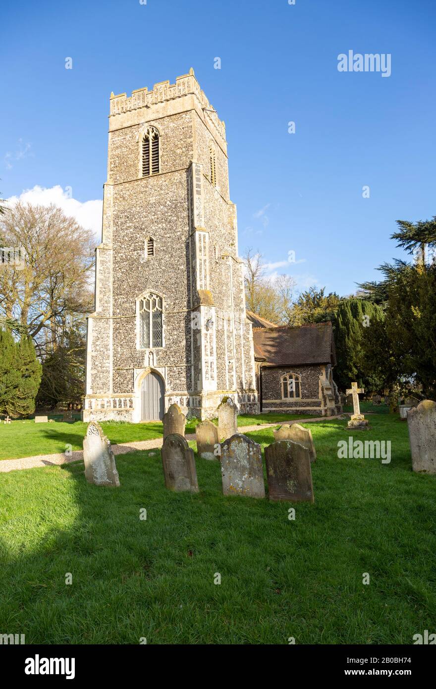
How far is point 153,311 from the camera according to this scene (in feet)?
61.3

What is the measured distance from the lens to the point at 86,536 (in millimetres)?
4246

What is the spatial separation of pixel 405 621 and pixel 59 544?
340 cm

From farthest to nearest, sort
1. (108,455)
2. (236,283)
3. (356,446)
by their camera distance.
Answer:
(236,283) > (356,446) > (108,455)

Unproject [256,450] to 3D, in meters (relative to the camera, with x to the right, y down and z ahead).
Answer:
(0.58, 1.58, 5.59)

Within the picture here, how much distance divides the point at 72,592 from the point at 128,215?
1919 cm

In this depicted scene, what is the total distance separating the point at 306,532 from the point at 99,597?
2261mm

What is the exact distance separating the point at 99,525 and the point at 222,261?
1790 cm

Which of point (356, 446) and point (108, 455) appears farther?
point (356, 446)

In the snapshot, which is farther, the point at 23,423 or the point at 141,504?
the point at 23,423

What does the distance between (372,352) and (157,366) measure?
982cm

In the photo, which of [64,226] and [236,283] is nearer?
[236,283]

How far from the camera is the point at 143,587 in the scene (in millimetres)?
3229

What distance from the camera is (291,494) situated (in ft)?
17.2

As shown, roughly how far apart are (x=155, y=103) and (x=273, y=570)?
23051mm

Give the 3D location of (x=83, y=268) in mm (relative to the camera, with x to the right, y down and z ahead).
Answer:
(-9772, -5509, 27297)

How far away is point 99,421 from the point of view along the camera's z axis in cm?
1827

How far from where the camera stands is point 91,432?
6.63 m

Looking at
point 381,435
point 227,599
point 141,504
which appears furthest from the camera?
point 381,435

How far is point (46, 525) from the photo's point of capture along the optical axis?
15.1 feet

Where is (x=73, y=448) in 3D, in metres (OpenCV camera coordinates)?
(-4.29, 3.10, 11.12)

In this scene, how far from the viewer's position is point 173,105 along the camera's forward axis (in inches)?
785
